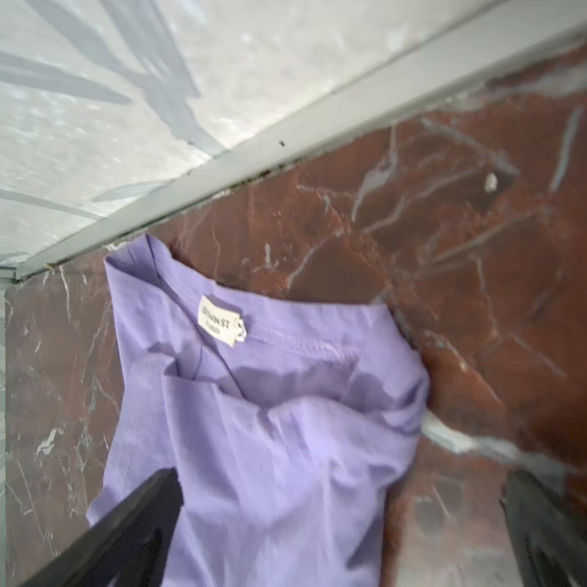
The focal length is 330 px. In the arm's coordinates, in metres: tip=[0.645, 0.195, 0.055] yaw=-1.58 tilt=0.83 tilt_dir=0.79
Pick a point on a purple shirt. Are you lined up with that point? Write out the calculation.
Purple shirt: pixel (282, 420)
Where the gripper would land if it went straight down: (368, 461)
Offset right in the picture ≈ -0.045 m
Offset up in the picture ≈ 0.005 m
Picture right, in the arm's axes = (cos(yaw), sin(yaw)) = (cos(-1.58), sin(-1.58)) = (-0.009, -1.000)
Picture up, in the arm's axes = (-sin(yaw), cos(yaw)) = (1.000, -0.009)
Move = offset right × picture right + offset up × picture up = -0.045 × (-0.009, -1.000) + 0.005 × (1.000, -0.009) = (0.005, 0.045) m
Goal = tip + move = (0.645, 0.195) + (0.005, 0.045) = (0.650, 0.240) m
Length of the move = √(0.005² + 0.045²) = 0.045 m
Lined up (within 0.02 m)? 0.045 ≥ 0.02, so no
